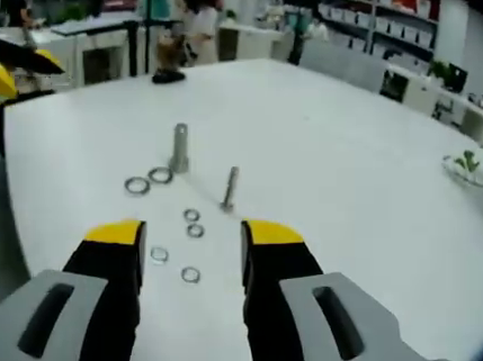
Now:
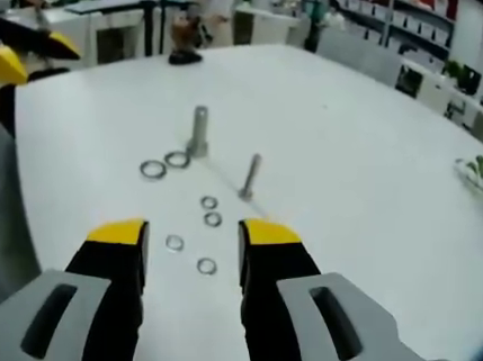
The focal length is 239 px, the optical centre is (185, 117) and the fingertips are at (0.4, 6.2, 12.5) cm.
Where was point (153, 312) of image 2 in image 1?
[145, 315]
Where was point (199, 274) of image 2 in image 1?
[183, 283]
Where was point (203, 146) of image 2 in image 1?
[184, 162]
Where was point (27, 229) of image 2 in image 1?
[19, 244]
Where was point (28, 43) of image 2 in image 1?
[17, 59]
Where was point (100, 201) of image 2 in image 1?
[87, 217]
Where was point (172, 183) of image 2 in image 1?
[156, 198]
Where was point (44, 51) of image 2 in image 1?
[32, 67]
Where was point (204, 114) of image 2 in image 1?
[184, 131]
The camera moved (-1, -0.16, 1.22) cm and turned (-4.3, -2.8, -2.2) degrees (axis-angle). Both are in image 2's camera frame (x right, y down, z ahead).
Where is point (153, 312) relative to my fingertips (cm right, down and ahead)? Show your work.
Same point in image 1: (145, 315)
Lens distortion: too large to triangulate
Depth ~ 14.1 cm
Right of the camera ~ -2.5 cm
Down from the camera ~ 15.4 cm
From the fingertips = (right, down, depth) - fingertips = (-2.5, 15.4, 14.1) - (0.4, 6.2, 12.5) = (-2.9, 9.2, 1.6) cm
Would the fingertips close on that exact spot? no
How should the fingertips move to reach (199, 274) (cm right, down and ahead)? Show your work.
Same point in image 1: (183, 283)
Lens distortion: too large to triangulate
Depth ~ 17.4 cm
Right of the camera ~ 1.2 cm
Down from the camera ~ 13.6 cm
From the fingertips = (right, down, depth) - fingertips = (1.2, 13.6, 17.4) - (0.4, 6.2, 12.5) = (0.8, 7.4, 4.9) cm
Would the fingertips close on that exact spot? no
